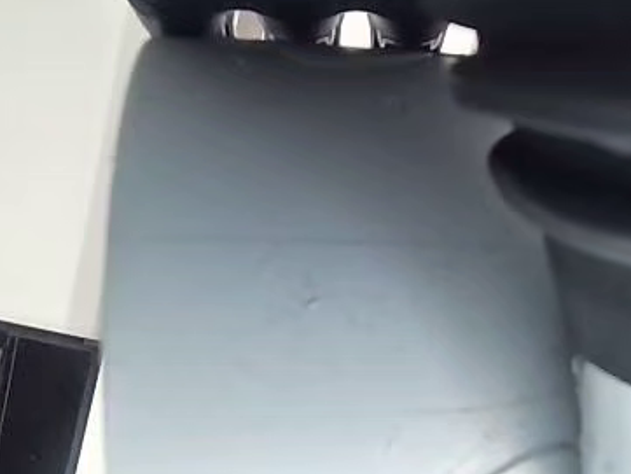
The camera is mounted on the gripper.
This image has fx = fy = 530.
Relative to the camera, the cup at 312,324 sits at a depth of 8cm.
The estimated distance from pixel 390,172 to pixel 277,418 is 4cm.
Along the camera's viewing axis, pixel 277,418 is 8cm out.
